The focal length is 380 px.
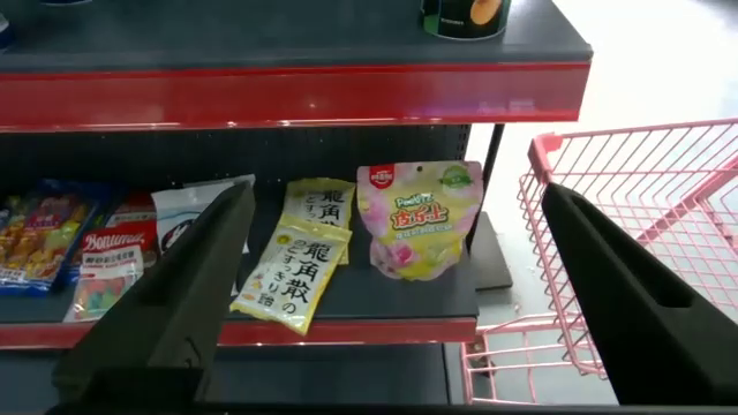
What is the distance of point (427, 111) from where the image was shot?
0.867 feet

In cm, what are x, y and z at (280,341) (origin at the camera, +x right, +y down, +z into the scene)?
(-13.1, 20.7, 58.5)

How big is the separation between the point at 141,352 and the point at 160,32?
0.988 feet

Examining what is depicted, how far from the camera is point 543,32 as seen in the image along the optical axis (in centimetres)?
26.5

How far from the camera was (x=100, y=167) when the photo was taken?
0.729 metres

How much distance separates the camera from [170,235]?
63.2 cm

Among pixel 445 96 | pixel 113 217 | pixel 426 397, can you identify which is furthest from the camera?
pixel 426 397

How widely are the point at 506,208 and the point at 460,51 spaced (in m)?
1.164

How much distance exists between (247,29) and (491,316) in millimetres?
1033

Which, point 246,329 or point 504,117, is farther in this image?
point 246,329

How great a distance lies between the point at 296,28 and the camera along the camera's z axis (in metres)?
0.286

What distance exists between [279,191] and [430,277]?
0.336 metres

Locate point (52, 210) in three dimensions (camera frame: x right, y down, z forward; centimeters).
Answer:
(-57.0, 0.4, 68.8)

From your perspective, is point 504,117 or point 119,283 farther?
point 119,283

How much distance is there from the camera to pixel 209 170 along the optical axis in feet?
2.409

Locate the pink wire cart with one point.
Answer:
[646, 231]

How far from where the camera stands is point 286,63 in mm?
255

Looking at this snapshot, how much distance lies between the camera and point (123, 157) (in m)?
0.712
